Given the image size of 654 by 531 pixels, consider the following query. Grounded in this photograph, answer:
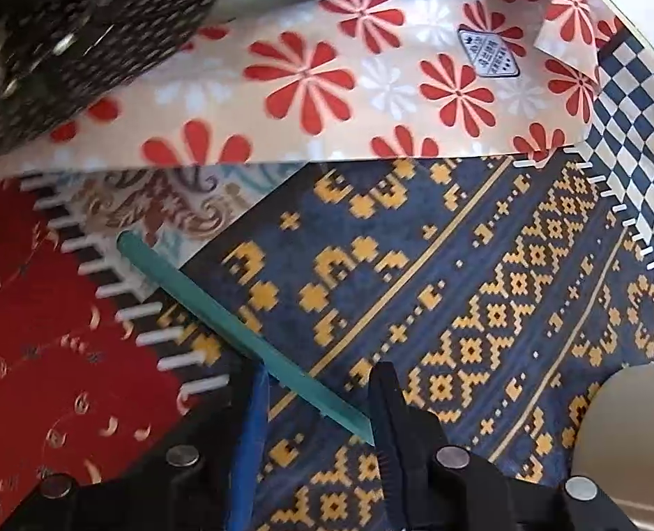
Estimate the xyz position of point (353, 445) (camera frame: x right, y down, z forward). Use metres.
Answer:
(0.009, 0.058, 0.129)

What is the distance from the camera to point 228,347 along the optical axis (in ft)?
0.42

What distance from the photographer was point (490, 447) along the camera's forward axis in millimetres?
140

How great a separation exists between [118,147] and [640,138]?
286mm

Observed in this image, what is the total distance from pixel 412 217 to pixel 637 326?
0.14m

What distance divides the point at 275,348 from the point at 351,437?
3.8 cm

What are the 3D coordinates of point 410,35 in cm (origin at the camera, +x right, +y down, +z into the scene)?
(3.7, -10.2, 16.8)

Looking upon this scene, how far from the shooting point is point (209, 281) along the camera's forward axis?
0.431 feet

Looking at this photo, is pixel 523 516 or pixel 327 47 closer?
pixel 523 516

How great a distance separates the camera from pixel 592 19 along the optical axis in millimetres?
194

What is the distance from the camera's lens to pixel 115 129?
0.10 meters

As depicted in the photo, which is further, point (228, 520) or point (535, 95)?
point (535, 95)

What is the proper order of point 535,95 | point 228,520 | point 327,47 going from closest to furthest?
point 228,520 → point 327,47 → point 535,95

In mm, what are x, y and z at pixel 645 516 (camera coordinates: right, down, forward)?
(113, 89, 100)

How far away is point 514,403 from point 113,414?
14.1 centimetres

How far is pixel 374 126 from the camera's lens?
0.15m

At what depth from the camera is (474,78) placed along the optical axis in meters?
0.18

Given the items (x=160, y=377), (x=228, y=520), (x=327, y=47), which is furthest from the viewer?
(x=327, y=47)

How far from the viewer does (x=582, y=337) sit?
162 millimetres

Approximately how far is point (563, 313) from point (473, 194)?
0.06 meters

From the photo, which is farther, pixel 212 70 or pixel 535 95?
pixel 535 95

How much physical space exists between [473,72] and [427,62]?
0.088 feet

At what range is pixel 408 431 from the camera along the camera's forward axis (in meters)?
0.09
